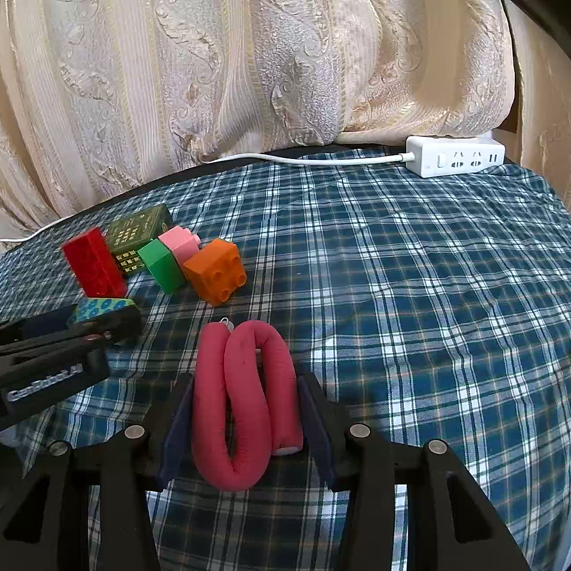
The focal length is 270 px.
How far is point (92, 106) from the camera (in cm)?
27.8
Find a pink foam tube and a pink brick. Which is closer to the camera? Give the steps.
Pink foam tube: at (268, 423), depth ~ 10.4 cm
Pink brick: at (177, 238), depth ~ 19.4 cm
Compare the depths: 10.4 < 19.4
Closer to the camera: pink foam tube
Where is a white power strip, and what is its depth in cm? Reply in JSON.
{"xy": [439, 155], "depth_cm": 21.4}
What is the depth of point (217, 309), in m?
0.179
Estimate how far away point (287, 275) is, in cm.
18.3
